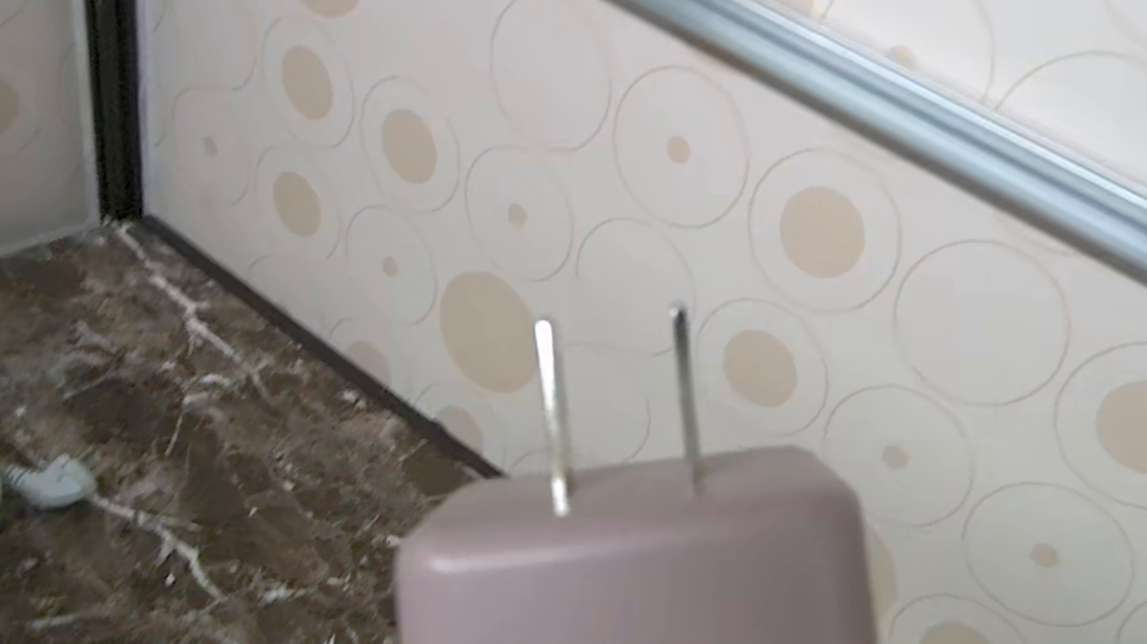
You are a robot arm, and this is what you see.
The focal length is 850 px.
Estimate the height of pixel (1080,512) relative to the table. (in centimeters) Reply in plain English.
It's 24.5 cm up.
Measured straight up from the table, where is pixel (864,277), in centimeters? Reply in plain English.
It's 30.6 cm up.
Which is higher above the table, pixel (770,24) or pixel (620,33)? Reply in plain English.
Pixel (770,24) is higher.
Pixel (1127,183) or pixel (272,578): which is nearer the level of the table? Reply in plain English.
Pixel (272,578) is lower.
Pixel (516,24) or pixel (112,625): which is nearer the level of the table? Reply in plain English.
Pixel (112,625) is lower.
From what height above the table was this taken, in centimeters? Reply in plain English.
The camera is at 53.9 cm.
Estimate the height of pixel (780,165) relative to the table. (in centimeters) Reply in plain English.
It's 34.2 cm up.
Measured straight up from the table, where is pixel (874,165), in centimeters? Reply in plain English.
Its height is 37.1 cm.
